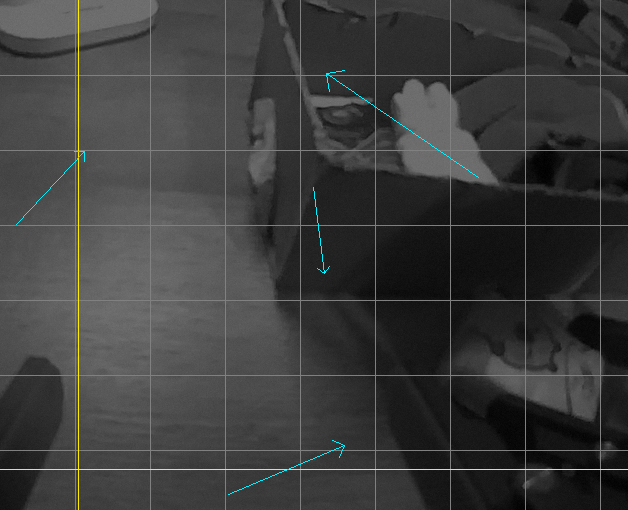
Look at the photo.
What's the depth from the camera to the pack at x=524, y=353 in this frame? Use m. About 0.182 m.
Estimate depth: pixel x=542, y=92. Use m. About 0.248 m.
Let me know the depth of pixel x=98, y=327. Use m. About 0.169 m.
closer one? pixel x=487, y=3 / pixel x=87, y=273 Pixel x=87, y=273.
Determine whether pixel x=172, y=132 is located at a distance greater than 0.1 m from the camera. Yes.
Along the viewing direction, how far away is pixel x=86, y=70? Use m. About 0.259 m.
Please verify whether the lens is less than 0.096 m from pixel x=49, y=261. No.
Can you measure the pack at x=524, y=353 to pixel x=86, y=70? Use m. About 0.250 m.
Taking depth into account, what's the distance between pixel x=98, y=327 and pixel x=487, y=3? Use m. About 0.539 m.
